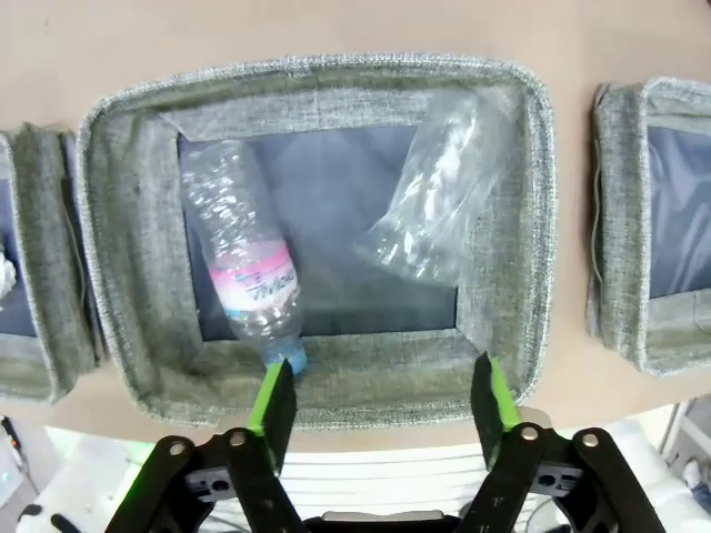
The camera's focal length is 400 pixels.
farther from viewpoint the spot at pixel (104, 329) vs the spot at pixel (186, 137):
the spot at pixel (186, 137)
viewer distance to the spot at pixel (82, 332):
280 millimeters
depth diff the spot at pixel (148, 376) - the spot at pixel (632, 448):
-190 millimeters
